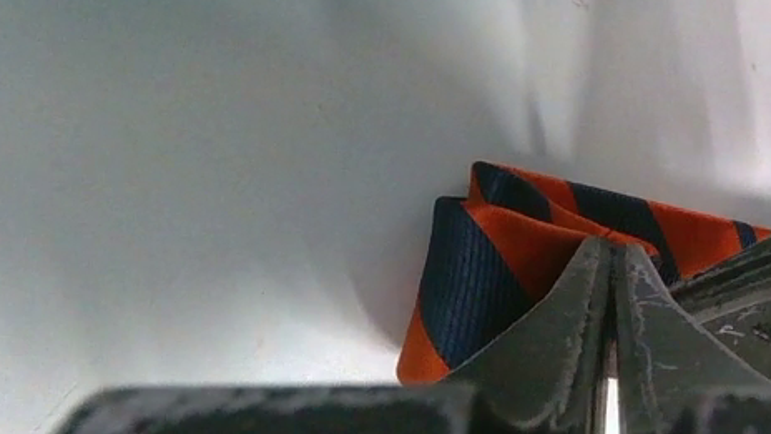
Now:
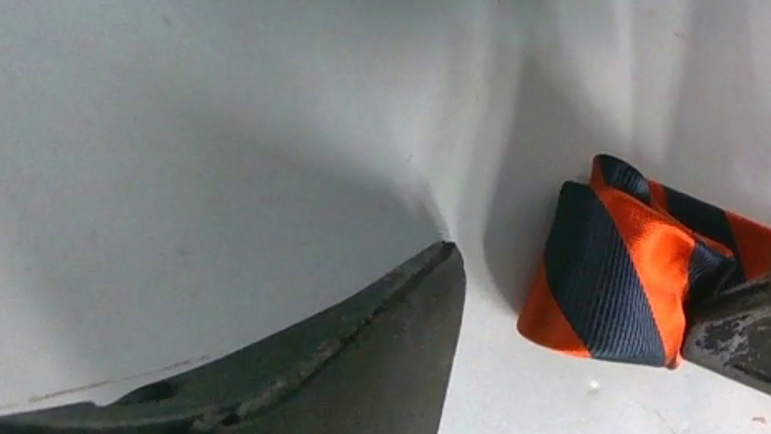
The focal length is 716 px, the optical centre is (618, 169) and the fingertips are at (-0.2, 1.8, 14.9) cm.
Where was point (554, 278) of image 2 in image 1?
[428, 314]
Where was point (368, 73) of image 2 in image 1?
[169, 88]
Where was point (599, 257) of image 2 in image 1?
[479, 287]
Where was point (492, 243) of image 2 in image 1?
[365, 272]
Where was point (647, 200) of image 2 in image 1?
[539, 209]
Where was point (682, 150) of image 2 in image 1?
[593, 136]
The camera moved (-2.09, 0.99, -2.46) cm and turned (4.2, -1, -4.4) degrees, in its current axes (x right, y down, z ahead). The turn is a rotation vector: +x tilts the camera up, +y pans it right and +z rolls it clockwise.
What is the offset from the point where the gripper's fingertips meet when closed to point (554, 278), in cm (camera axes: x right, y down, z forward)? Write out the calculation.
Same point in image 1: (428, 314)
Lens distortion: small
Corrected for the turn = (428, 314) rotated by (-4.2, 1, 4.4) degrees = (426, 354)
Disparity in x = 426 − 554 = -128 px
Pixels from centre = 426 − 618 = -192 px
Depth = (focal length × move right − pixels from centre × move ahead) / disparity = (716 × (-2.09) − (-192) × (-2.46)) / (-128) = (-1496.44 − 472.32) / (-128) = -1968.76 / (-128) = 15.4 cm
Right of the camera = (x − centre x) × depth / focal length = (554 − 618) × 15.4 / 716 = -1.4 cm
Down from the camera = (y − centre y) × depth / focal length = (278 − 169) × 15.4 / 716 = 2.3 cm
Offset = (right, down, depth) − fingertips = (-1.4, 2.3, 15.4) − (-0.2, 1.8, 14.9) = (-1.2, 0.5, 0.5) cm
Between the fingers? yes
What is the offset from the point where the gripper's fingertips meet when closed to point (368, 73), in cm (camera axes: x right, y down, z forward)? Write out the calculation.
Same point in image 1: (169, 88)
Lens distortion: small
Corrected for the turn = (169, 88) rotated by (-4.2, 1, 4.4) degrees = (195, 108)
Disparity in x = 195 − 368 = -173 px
Pixels from centre = 195 − 618 = -423 px
Depth = (focal length × move right − pixels from centre × move ahead) / disparity = (716 × (-2.09) − (-423) × (-2.46)) / (-173) = (-1496.44 − 1040.58) / (-173) = -2537.02 / (-173) = 14.7 cm
Right of the camera = (x − centre x) × depth / focal length = (368 − 618) × 14.7 / 716 = -5.1 cm
Down from the camera = (y − centre y) × depth / focal length = (73 − 169) × 14.7 / 716 = -2.0 cm
Offset = (right, down, depth) − fingertips = (-5.1, -2.0, 14.7) − (-0.2, 1.8, 14.9) = (-4.9, -3.8, -0.2) cm
Between the fingers? no
